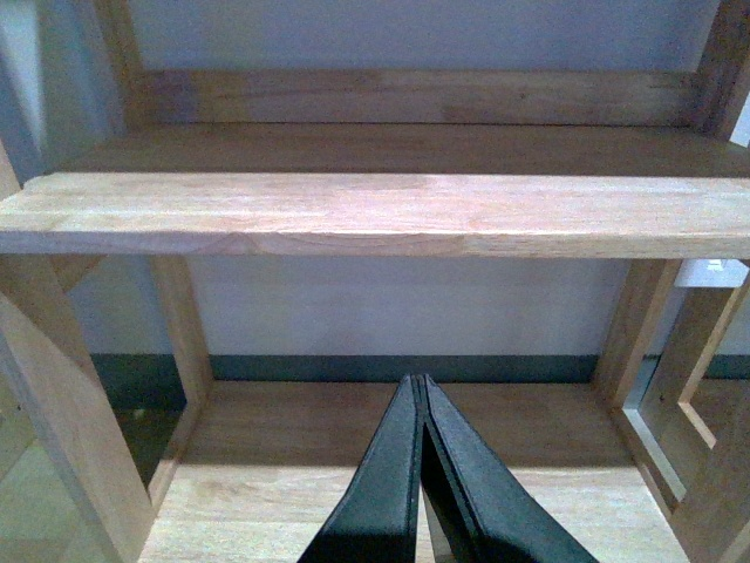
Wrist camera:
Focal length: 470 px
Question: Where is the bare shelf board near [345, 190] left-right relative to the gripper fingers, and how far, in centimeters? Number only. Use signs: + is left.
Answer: +3.2

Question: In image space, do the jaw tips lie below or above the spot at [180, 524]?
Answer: above

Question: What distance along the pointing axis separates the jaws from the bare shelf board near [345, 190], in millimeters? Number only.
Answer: 272

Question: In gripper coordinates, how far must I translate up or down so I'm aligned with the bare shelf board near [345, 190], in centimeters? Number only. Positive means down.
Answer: +4.6

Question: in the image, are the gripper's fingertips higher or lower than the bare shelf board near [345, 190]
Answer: lower

